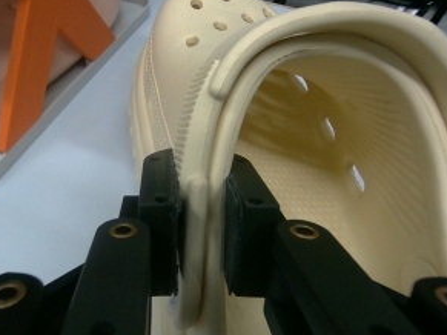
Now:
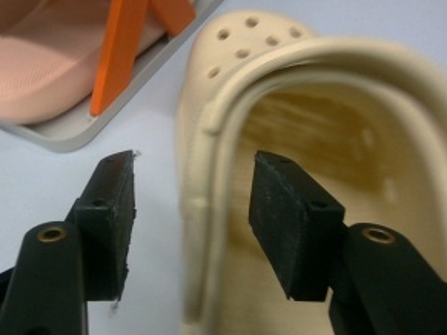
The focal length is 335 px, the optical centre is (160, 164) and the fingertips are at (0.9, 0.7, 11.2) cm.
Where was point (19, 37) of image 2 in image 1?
out of view
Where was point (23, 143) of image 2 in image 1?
out of view
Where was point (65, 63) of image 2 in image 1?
out of view
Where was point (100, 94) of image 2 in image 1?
[7, 127]
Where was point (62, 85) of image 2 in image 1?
out of view
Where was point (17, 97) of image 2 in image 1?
out of view
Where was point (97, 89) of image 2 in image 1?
[2, 125]
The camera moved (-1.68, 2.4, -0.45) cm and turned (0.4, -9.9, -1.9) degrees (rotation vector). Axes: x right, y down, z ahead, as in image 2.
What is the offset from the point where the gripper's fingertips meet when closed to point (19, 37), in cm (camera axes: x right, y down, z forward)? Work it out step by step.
Same point in image 1: out of view, so can't triangulate
Depth by eye ≈ 24.2 cm
Right of the camera = (x - centre x) * depth / focal length = (19 - 160) * 24.2 / 335 = -10.2 cm
Down from the camera = (y - centre y) * depth / focal length = (37 - 164) * 24.2 / 335 = -9.2 cm
Offset = (right, down, depth) - fingertips = (-10.2, -9.2, 24.2) - (0.9, 0.7, 11.2) = (-11.1, -9.9, 13.0) cm
Between the fingers? no
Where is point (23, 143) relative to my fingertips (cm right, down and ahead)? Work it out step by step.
Same point in image 1: out of view, so can't triangulate
Depth by eye ≈ 23.2 cm
Right of the camera = (x - centre x) * depth / focal length = (23 - 160) * 23.2 / 335 = -9.5 cm
Down from the camera = (y - centre y) * depth / focal length = (143 - 164) * 23.2 / 335 = -1.5 cm
Offset = (right, down, depth) - fingertips = (-9.5, -1.5, 23.2) - (0.9, 0.7, 11.2) = (-10.4, -2.2, 12.0) cm
Between the fingers? no
